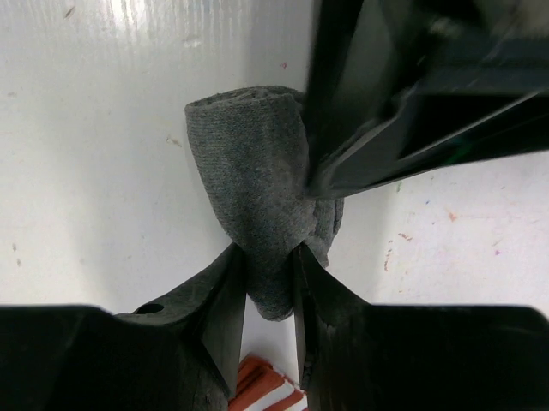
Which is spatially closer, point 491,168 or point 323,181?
point 323,181

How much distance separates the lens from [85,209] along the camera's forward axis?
15.0 centimetres

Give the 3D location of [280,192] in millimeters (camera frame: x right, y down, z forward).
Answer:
(0, -4, 120)

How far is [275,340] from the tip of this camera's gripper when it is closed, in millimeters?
74

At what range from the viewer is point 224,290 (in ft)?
0.296

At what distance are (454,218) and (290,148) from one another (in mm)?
112

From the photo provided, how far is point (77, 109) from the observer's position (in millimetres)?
135

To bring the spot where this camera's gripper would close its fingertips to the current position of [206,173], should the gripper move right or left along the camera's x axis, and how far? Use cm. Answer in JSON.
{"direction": "left", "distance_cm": 2.0}

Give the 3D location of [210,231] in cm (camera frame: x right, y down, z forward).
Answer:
(-3.4, 1.3, 16.3)

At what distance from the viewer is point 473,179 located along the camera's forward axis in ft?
0.566

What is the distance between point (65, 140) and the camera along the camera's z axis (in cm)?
13.8

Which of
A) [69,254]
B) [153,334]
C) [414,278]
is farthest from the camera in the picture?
[414,278]

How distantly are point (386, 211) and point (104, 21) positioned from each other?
0.148 meters

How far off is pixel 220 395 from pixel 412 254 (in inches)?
5.26

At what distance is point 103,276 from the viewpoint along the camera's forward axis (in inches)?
6.43

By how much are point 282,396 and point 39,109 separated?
0.625 feet

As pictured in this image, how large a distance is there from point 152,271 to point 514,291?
0.212 m

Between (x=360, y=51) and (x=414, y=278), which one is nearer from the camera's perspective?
(x=360, y=51)

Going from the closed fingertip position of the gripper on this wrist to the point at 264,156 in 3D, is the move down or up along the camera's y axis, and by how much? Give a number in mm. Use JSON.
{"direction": "up", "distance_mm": 34}

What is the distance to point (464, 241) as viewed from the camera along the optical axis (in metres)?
0.186

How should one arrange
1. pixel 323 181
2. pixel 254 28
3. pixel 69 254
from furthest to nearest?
pixel 69 254 → pixel 254 28 → pixel 323 181

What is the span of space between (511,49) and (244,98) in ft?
0.258

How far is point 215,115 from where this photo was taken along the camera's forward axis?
0.106m

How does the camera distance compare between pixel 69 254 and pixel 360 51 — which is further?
pixel 69 254

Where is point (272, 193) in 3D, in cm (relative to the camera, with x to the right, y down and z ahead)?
(-0.3, -0.4, 11.8)

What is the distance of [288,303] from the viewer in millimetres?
138

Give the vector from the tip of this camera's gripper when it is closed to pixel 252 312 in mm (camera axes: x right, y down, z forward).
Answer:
(-10, 41, 34)
